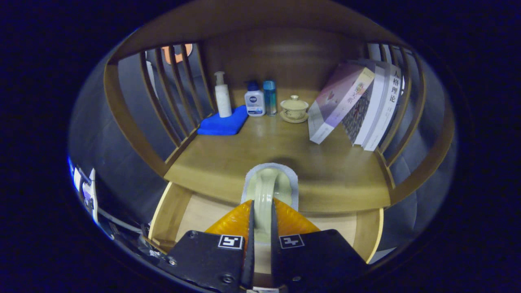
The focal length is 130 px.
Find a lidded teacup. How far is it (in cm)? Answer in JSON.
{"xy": [294, 108], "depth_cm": 32.9}
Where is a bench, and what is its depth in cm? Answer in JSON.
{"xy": [325, 175], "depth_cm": 23.1}
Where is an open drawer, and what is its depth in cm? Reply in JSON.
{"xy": [203, 211], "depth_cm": 29.7}
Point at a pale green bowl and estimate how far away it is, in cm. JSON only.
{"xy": [266, 189], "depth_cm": 12.9}
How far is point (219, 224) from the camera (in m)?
0.083
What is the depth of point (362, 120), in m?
0.231
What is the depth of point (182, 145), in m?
0.313
